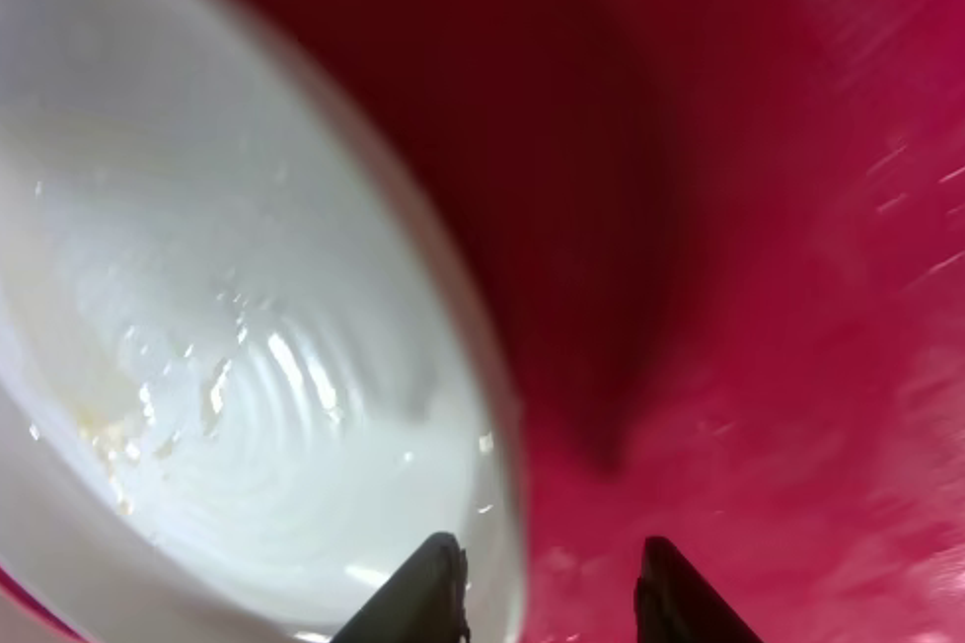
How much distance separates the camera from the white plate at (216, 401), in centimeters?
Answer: 13.8 centimetres or so.
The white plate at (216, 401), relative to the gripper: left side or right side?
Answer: Should be left.
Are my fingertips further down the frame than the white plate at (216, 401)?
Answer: Yes.
